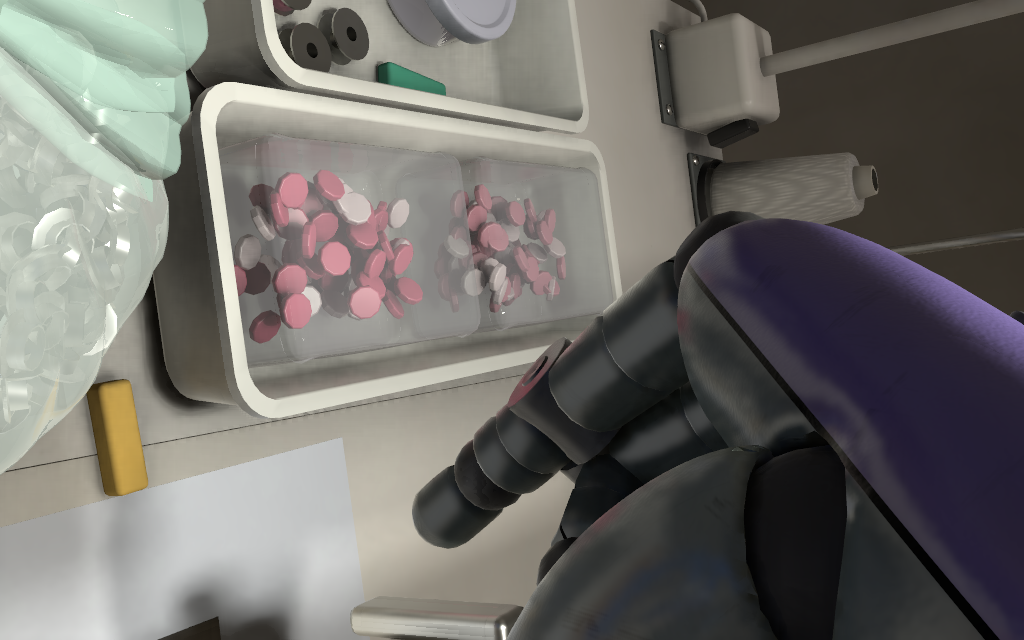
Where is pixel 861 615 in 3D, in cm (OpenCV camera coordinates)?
(2.5, 2.1, 7.1)

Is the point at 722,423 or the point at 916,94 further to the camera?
the point at 916,94

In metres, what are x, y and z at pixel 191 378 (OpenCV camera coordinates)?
(-0.099, 0.018, 0.300)

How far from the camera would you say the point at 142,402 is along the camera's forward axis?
306 millimetres

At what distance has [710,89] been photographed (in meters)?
0.67

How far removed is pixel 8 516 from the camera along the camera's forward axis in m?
0.27

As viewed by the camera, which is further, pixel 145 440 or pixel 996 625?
pixel 145 440

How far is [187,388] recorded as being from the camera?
305 millimetres

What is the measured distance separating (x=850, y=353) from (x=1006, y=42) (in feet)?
7.10

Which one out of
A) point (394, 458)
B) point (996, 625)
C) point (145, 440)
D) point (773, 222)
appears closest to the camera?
point (996, 625)

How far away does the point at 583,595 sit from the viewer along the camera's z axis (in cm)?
8.7

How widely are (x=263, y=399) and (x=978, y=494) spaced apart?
24.5 centimetres

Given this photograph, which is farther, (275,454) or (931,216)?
(931,216)

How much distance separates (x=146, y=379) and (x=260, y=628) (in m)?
0.10

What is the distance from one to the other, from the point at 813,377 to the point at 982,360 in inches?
0.57

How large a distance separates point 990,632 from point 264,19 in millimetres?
284

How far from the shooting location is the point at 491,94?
0.49 metres

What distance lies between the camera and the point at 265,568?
340 mm

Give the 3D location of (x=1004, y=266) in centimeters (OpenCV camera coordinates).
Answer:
(99.7, -10.8, 196.8)

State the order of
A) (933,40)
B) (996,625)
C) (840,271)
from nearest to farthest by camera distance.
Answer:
(996,625) → (840,271) → (933,40)

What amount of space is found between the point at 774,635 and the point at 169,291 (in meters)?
0.26

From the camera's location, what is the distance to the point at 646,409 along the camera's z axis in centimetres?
15.5

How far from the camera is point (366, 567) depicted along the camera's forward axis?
0.38m
